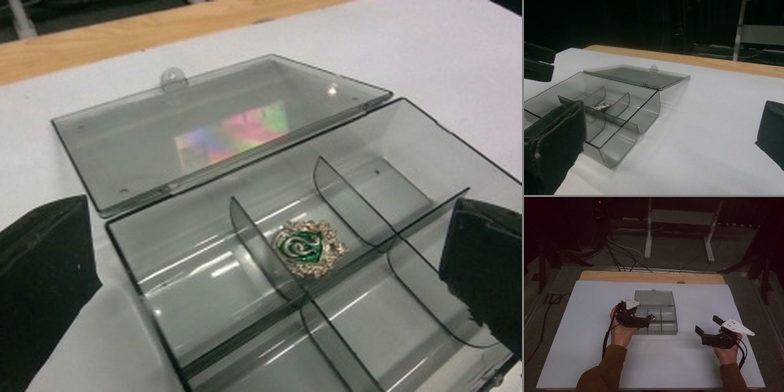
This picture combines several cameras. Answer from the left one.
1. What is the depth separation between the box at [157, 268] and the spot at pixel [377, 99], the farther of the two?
Around 0.040 m.
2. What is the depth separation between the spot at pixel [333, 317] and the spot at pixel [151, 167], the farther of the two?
Around 0.041 m.
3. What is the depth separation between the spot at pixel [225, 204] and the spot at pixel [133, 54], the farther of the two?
Around 0.085 m.
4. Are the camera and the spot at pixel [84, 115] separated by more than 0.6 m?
No.
